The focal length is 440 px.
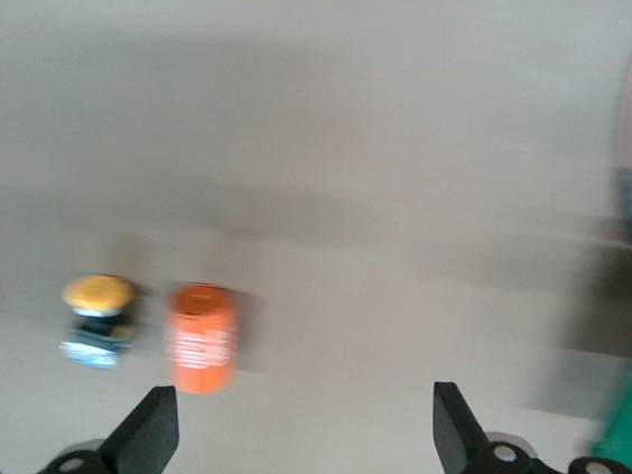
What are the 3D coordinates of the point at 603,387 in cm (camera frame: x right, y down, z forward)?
(24.3, 12.7, 35.6)

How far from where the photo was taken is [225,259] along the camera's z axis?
0.351m

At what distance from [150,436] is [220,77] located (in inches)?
8.95

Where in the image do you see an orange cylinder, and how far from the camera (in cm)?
(202,337), 33.7 cm

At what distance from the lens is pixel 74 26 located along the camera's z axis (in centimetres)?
28.5

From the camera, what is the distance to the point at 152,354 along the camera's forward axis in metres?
0.409

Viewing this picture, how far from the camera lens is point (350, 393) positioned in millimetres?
398

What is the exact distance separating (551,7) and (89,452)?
0.989ft

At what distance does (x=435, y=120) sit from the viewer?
11.06 inches

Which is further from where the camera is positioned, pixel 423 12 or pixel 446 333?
pixel 446 333

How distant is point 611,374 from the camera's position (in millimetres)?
350

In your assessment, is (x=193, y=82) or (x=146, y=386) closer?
(x=193, y=82)

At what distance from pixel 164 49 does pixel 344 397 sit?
31.9 centimetres

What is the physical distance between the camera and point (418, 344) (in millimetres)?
363

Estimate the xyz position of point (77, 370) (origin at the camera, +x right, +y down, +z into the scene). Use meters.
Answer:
(-0.230, 0.129, 0.430)

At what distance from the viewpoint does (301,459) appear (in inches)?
17.58

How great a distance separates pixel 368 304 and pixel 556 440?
227 mm

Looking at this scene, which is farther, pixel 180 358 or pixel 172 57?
pixel 180 358
